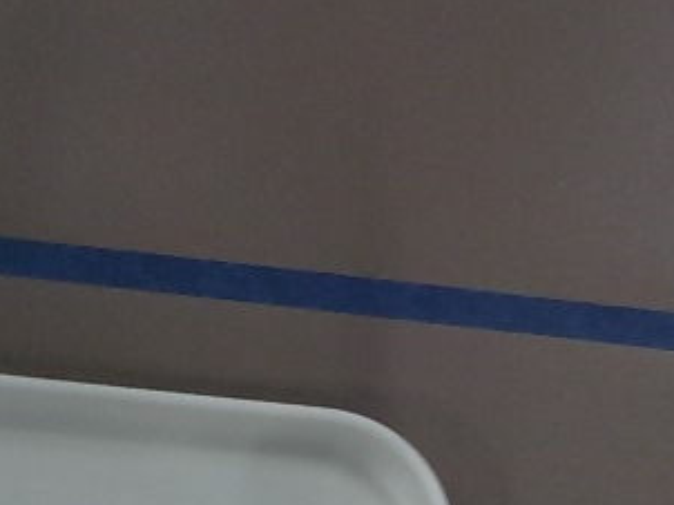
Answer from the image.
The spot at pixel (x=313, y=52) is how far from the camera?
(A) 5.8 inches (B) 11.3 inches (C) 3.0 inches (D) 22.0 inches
B
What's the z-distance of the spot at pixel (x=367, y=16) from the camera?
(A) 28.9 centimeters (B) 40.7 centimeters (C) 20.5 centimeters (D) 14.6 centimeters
A
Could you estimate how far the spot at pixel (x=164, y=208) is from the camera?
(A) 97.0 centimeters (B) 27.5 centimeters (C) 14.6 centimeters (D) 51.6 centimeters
B
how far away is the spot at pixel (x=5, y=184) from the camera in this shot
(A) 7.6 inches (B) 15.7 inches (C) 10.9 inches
C
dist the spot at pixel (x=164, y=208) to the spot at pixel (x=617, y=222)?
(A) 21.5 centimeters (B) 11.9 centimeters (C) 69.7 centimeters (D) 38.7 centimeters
B
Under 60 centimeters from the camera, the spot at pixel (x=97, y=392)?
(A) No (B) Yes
B
